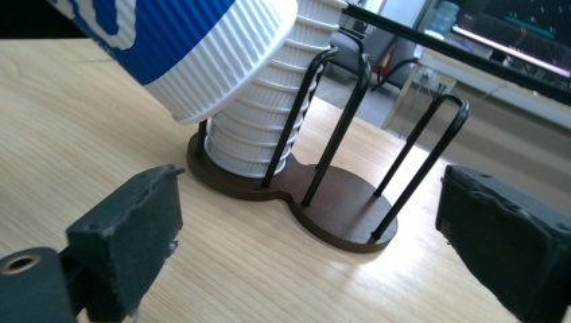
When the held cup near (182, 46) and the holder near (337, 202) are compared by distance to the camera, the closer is the held cup.
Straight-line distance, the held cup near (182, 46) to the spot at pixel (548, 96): 120.2 cm.
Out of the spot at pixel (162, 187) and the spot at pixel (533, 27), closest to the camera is the spot at pixel (162, 187).
